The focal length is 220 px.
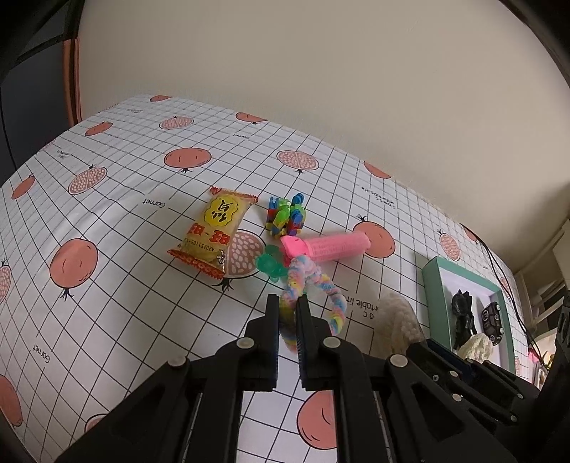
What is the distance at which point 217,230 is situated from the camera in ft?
0.625

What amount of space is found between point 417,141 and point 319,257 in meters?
0.377

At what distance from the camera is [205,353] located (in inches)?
5.84

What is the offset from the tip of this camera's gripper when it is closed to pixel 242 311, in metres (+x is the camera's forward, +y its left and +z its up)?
(0.048, 0.035, -0.021)

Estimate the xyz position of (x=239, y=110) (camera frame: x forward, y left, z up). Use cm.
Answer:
(43.3, 10.3, 31.5)

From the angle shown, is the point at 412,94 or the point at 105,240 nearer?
the point at 105,240

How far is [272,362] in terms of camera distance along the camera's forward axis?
2.79 inches

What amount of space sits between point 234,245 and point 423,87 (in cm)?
46.5

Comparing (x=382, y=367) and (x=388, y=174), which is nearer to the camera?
(x=382, y=367)

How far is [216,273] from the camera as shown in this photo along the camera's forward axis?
180 millimetres

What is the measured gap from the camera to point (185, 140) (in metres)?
0.314

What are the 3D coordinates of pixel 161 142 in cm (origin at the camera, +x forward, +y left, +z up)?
(29.8, 20.8, 17.4)

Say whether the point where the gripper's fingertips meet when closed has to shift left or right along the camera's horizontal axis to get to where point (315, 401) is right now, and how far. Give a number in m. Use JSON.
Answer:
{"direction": "right", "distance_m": 0.026}

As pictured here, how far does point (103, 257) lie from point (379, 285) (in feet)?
0.984

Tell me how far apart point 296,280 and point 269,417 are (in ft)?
0.372

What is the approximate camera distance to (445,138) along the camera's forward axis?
1.101 ft

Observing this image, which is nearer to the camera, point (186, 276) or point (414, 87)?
point (186, 276)

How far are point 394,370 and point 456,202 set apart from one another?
53.4 centimetres

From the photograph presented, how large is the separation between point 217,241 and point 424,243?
0.313m

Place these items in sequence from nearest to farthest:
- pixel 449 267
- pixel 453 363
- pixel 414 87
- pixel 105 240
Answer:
pixel 453 363
pixel 105 240
pixel 449 267
pixel 414 87

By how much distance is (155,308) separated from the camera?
15.7 cm

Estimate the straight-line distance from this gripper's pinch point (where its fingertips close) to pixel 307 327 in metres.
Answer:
0.044

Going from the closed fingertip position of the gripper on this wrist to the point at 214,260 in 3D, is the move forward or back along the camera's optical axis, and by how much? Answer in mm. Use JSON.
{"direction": "forward", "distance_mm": 51}

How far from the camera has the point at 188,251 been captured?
179 millimetres

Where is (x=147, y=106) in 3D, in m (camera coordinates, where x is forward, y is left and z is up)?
(0.387, 0.344, 0.349)

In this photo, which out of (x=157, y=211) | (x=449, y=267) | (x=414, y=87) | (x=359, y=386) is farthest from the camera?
(x=414, y=87)

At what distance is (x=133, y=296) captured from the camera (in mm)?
155
